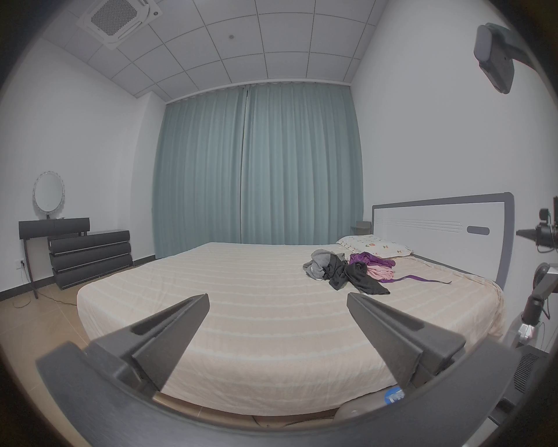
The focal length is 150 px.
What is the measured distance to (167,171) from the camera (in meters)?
2.048

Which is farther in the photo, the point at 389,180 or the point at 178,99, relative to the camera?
the point at 178,99

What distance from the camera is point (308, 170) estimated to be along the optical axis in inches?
76.08

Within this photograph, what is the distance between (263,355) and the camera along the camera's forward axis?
0.289m

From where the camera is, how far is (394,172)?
1212 mm

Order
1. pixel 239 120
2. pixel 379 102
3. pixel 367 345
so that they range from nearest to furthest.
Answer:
pixel 367 345 → pixel 379 102 → pixel 239 120

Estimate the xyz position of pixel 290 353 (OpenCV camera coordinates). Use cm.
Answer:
(2.8, 31.5, 29.6)

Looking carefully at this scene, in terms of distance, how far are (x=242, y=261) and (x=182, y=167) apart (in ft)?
6.399

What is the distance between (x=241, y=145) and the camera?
1957 millimetres

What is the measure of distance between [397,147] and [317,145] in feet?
3.477

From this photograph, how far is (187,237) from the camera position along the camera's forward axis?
2100 millimetres

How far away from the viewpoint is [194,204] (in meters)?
2.053

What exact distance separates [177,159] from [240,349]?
266.5 cm

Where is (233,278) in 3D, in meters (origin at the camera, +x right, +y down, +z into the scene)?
(-0.232, 0.284, 0.732)

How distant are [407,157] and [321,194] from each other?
1.120 m

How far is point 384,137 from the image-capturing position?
1287mm

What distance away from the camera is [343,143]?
1.884 m

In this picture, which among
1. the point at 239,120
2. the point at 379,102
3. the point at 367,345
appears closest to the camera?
the point at 367,345

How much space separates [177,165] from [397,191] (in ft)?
9.652

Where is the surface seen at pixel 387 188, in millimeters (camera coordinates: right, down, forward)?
(1145, -366, 1355)

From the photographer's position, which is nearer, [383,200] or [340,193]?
[383,200]

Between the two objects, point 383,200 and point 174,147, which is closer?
point 383,200

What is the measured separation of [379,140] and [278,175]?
1.330 meters
